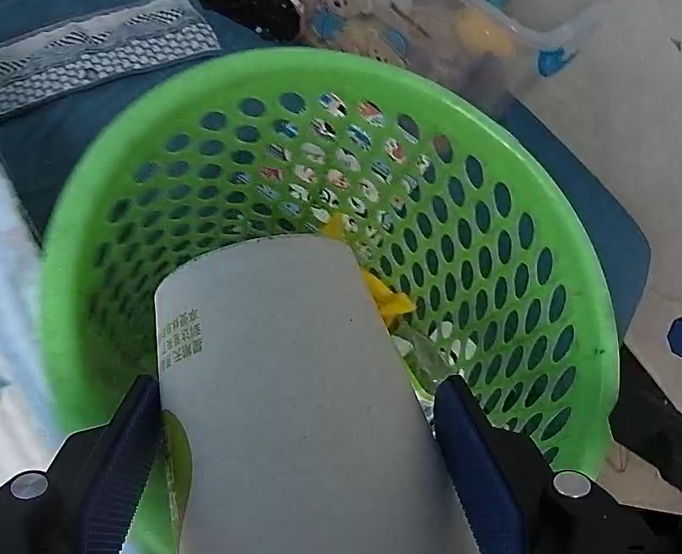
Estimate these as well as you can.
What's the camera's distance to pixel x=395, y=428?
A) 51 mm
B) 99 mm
B) 99 mm
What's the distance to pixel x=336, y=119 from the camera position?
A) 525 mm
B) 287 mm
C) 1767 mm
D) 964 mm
B) 287 mm
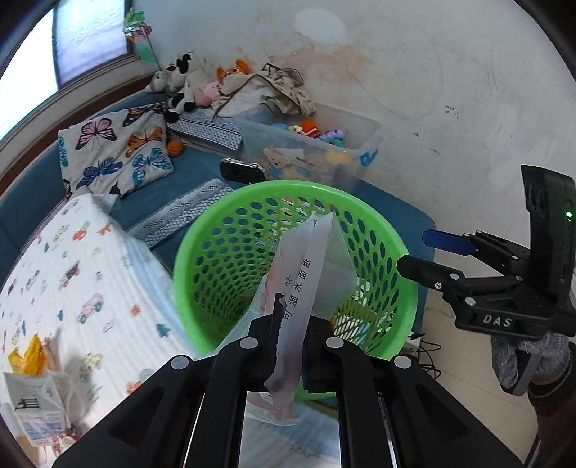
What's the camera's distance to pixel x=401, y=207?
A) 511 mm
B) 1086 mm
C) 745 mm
C) 745 mm
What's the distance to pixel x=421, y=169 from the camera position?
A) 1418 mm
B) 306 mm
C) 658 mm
C) 658 mm
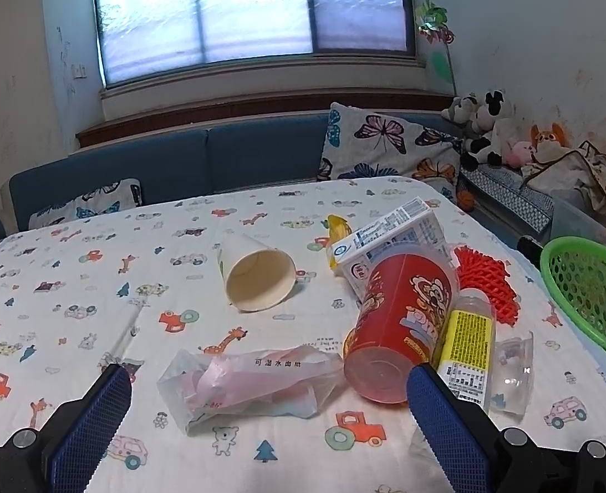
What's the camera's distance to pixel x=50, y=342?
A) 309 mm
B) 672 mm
A) 309 mm
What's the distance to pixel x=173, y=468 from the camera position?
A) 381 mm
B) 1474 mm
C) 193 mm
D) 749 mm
C) 193 mm
